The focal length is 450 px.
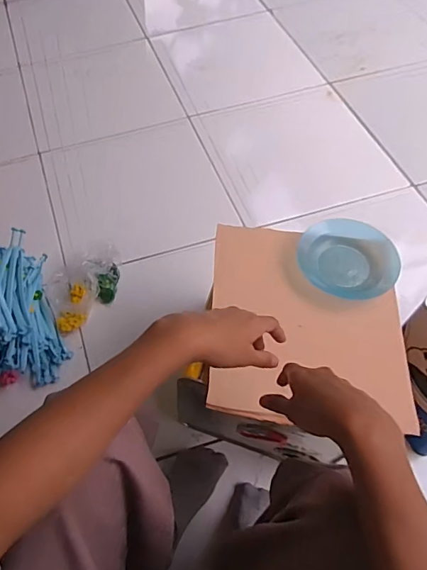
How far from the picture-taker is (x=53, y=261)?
2.918ft

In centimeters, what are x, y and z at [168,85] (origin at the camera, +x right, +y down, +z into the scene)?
(-12.8, -53.8, 121.7)

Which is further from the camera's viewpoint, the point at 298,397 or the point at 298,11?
the point at 298,11

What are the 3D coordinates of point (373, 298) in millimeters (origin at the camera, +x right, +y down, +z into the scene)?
(204, 19, 630)

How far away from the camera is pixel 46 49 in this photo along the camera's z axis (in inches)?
50.45

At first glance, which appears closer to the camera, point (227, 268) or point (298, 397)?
point (298, 397)

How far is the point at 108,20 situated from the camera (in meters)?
1.362

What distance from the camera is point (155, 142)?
111.8 centimetres

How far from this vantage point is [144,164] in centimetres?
108.4

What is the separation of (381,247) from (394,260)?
24 millimetres

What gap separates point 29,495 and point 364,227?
533mm

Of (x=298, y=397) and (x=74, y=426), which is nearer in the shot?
(x=74, y=426)

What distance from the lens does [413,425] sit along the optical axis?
1.773 feet

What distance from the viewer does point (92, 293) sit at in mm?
812

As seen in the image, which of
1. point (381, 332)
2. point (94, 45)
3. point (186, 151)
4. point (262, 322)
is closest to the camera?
point (262, 322)

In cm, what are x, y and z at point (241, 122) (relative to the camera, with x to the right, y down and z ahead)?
(6.2, -40.6, 115.6)

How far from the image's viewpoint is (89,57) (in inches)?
50.32

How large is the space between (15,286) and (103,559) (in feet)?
1.646

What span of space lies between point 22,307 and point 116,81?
2.577 feet

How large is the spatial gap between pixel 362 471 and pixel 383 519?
0.031m

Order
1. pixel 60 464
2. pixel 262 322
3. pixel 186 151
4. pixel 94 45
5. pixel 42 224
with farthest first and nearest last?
pixel 94 45 > pixel 186 151 > pixel 42 224 > pixel 262 322 > pixel 60 464

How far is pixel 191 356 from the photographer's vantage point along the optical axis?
0.356 metres

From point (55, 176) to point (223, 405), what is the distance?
2.462ft
